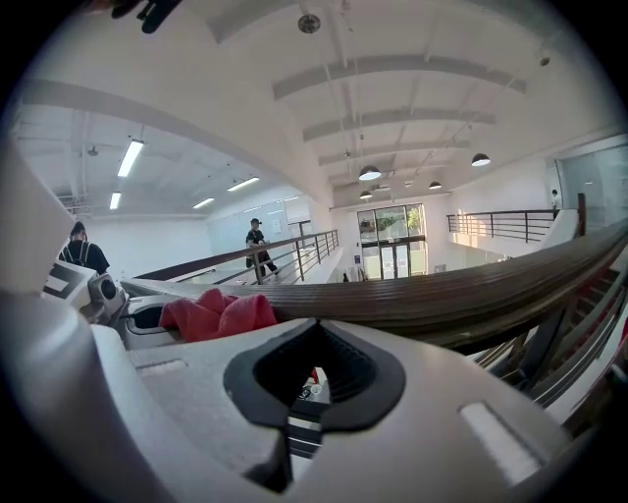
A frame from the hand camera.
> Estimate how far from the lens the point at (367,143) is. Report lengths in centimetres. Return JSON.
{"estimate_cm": 395.0}
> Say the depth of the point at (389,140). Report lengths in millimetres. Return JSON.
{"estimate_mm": 3780}
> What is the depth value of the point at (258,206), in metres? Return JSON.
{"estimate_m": 5.293}
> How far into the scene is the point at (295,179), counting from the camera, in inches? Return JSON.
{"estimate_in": 112.2}
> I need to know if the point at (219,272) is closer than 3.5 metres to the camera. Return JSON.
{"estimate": false}
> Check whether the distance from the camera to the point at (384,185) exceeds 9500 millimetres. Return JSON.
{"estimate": false}
